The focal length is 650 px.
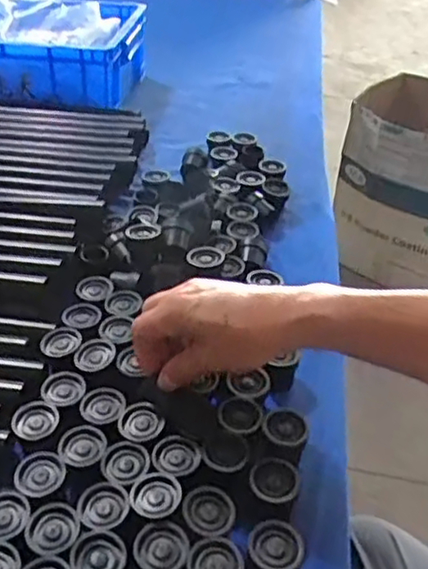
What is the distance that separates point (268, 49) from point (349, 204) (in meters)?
0.617

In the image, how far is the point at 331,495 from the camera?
48.3 centimetres

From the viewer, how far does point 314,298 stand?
456 mm

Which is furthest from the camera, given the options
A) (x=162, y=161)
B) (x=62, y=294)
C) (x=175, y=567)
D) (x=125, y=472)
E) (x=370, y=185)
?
(x=370, y=185)

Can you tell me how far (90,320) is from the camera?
23.32 inches

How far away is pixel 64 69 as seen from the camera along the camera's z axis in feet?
2.890

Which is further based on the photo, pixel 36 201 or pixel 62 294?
pixel 36 201

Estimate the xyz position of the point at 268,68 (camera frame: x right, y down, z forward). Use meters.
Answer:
(0.094, -0.376, 1.105)

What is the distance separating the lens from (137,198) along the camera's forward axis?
2.455ft

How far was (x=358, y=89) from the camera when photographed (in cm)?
276.1

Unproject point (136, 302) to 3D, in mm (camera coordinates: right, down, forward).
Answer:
(-73, 16, 612)

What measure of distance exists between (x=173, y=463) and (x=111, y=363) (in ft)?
0.367

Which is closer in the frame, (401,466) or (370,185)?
(401,466)

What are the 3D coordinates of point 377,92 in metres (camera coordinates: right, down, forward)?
(0.415, -0.487, 1.629)

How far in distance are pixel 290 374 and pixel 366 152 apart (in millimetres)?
1091

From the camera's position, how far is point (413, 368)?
0.457 metres

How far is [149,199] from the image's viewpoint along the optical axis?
746mm

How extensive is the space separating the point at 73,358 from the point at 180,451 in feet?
0.433

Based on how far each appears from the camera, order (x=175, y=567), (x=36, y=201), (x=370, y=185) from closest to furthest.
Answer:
(x=175, y=567), (x=36, y=201), (x=370, y=185)

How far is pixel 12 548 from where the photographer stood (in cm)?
42.8

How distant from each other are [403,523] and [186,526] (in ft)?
3.018

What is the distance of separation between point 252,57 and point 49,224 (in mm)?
606

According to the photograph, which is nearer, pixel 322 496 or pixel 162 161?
pixel 322 496
